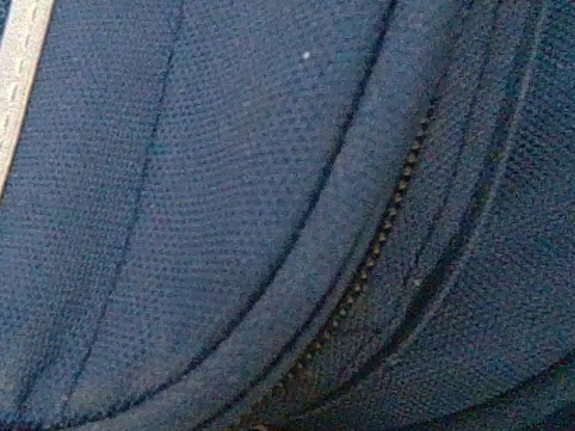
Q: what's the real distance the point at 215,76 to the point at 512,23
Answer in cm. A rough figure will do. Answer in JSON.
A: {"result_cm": 4}
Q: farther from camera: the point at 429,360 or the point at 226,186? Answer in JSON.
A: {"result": "point at 429,360"}
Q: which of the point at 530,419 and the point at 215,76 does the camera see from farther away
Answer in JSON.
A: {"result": "point at 530,419"}
